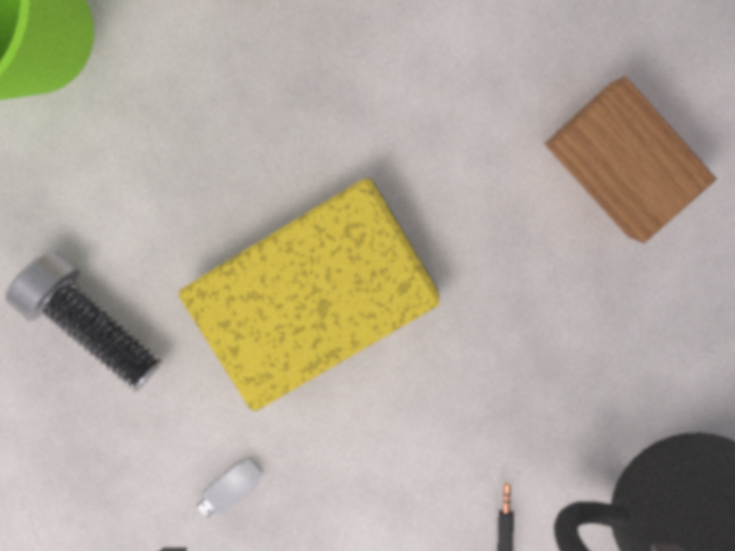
**Question:** distance from camera to the sponge at 310,294 (millimetres)? Reply in plain English.
**Answer:** About 358 mm.

**Question:** What distance is the block at 631,161 from the camera at (millimetres)? Reply in plain English.
**Answer:** I'd estimate 335 mm.

**Question:** How far into the scene is the bolt at 80,318, counting from the camera (millimetres)? Reply in plain English.
**Answer:** About 370 mm from the camera.

**Question:** How far does the surface at 180,11 lie from the point of view of this shot (millimetres)? Reply in plain English.
**Answer:** The depth is 371 mm.

**Question:** What's the range from the camera to the surface at 477,364 (millimetres)? Reply in plain English.
**Answer:** It's 383 mm away.

**Question:** Please give distance of the block at 631,161 from the surface at 477,364. Use millimetres. Reply in plain English.
**Answer:** I get 115 mm.

**Question:** What depth would a depth sensor at the camera report for the surface at 115,267 (millimetres)? Reply in plain English.
**Answer:** Somewhere near 389 mm.

